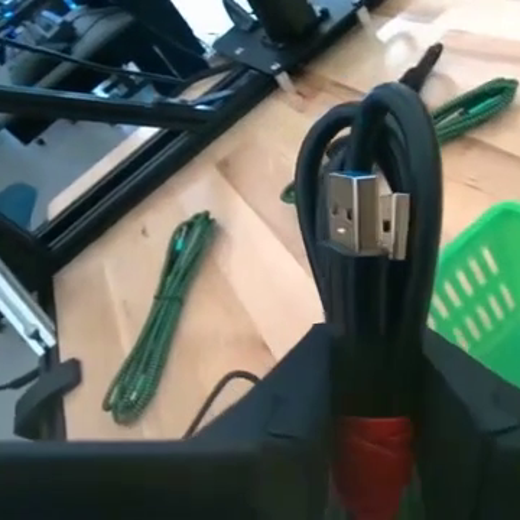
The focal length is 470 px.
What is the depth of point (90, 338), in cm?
37.3
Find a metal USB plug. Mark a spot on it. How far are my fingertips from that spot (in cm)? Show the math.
Where the fingertips would meet: at (372, 342), depth ≈ 10.9 cm
Metal USB plug: at (369, 215), depth ≈ 8.1 cm
Forward = object depth − fingertip depth = 8.1 − 10.9 = -2.8 cm
Right of the fingertips ≈ -0.3 cm
Down from the fingertips ≈ -2.7 cm
Straight-line distance = √(forward² + right² + down²) = √((-2.8)² + (-0.3)² + (-2.7)²) = 3.9 cm
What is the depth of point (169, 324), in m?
0.324
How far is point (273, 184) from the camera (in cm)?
38.0
